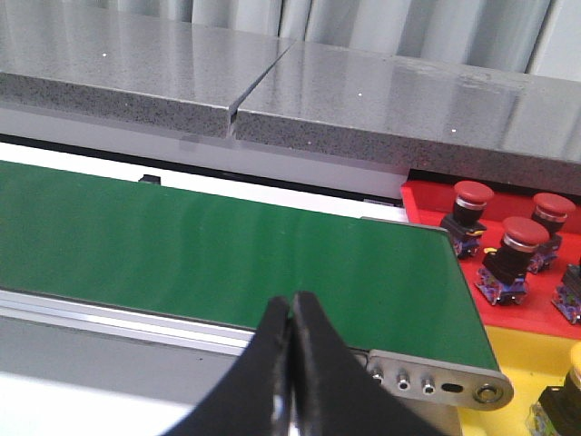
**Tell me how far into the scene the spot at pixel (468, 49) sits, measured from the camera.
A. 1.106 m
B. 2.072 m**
A.

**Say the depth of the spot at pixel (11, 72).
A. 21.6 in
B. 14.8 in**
A.

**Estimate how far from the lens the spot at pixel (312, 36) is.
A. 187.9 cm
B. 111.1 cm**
B.

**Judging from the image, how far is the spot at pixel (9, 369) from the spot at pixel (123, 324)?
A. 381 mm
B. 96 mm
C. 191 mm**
B.

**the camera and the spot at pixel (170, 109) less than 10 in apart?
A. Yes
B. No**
B.

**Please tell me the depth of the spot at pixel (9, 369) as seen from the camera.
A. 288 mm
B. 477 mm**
A.

